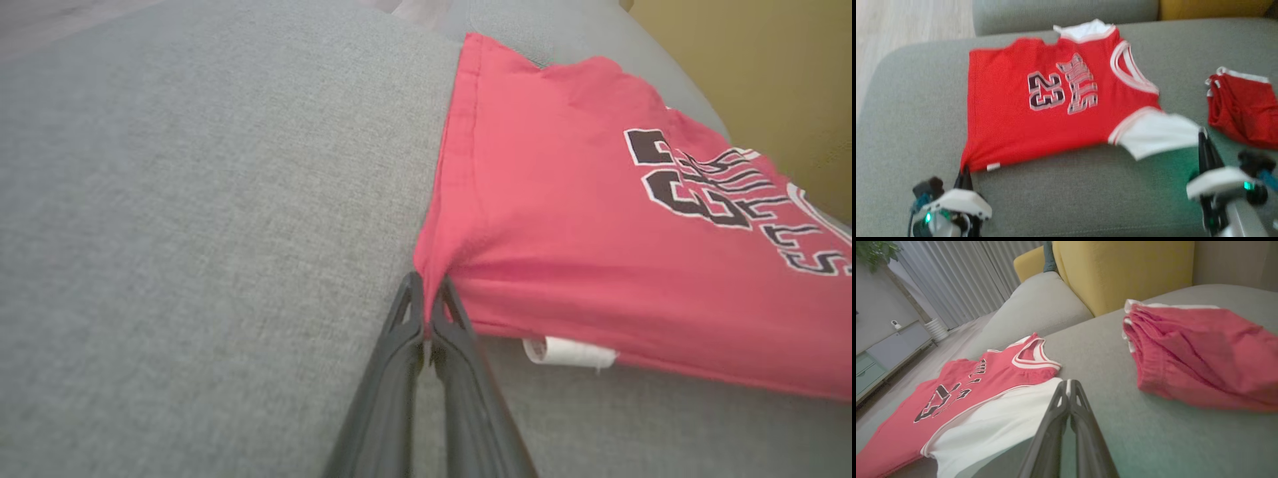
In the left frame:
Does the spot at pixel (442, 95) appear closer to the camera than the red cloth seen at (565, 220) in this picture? Nope
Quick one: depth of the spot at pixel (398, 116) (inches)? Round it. Seen from the camera, the spot at pixel (398, 116) lies at a depth of 8 in.
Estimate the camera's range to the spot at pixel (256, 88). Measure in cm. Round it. The spot at pixel (256, 88) is at a depth of 18 cm.
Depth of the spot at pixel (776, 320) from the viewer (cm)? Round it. The camera sees the spot at pixel (776, 320) at a depth of 14 cm.
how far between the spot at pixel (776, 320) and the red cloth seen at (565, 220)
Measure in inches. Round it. The red cloth seen at (565, 220) lies at a distance from the spot at pixel (776, 320) of about 4 in.
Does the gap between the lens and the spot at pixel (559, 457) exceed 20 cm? Nope
